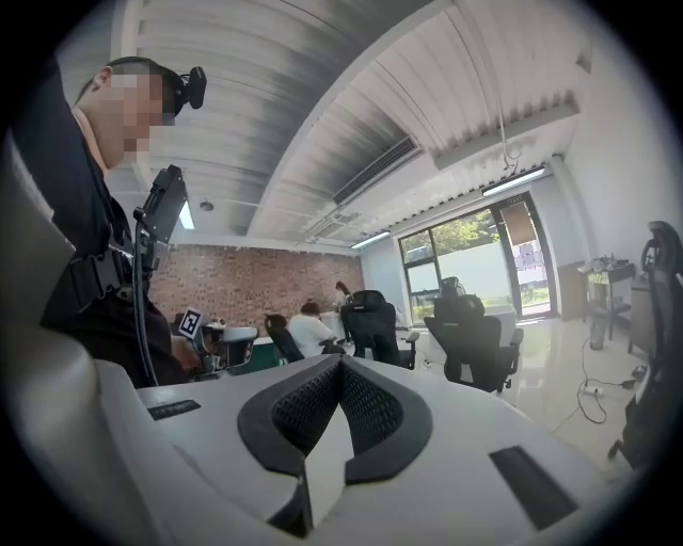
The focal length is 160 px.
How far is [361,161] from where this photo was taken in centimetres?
297.8

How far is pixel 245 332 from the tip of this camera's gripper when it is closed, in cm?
46.8

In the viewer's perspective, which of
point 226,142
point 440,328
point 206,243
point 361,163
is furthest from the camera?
point 206,243

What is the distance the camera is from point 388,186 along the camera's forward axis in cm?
316.0

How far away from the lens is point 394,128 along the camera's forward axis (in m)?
2.18

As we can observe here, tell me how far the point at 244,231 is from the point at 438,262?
7.29m

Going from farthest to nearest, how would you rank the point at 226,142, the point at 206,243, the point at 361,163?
the point at 206,243 → the point at 361,163 → the point at 226,142

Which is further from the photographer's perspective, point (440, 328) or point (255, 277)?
point (255, 277)

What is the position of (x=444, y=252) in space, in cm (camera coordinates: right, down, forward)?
(427.5, -72.0, 556.5)

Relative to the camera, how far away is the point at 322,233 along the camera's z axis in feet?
20.32

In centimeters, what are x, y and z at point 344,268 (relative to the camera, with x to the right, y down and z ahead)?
(43.6, -11.5, 763.1)

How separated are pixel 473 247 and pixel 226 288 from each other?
8454 millimetres

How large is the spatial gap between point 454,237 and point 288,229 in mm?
6274

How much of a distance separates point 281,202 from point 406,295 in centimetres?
597.9

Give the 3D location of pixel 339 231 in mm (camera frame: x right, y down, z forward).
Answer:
(199, -1572, 6422)

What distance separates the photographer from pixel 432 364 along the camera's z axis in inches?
116.07

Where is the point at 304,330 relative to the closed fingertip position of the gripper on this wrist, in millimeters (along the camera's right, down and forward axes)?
(-521, 987, 2587)

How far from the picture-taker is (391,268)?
7.05 meters

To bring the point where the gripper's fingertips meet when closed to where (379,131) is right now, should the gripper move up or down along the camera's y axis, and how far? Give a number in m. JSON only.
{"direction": "up", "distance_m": 2.492}

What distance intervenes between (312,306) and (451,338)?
7.654 ft

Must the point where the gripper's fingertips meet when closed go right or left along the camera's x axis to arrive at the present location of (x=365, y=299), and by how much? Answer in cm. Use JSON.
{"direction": "right", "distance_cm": 38.7}

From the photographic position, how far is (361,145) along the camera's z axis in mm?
2563

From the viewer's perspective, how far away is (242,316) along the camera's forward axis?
15.092 feet

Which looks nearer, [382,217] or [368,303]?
[368,303]

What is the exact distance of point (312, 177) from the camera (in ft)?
10.86

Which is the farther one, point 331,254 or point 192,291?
point 331,254

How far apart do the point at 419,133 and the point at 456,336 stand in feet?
11.09
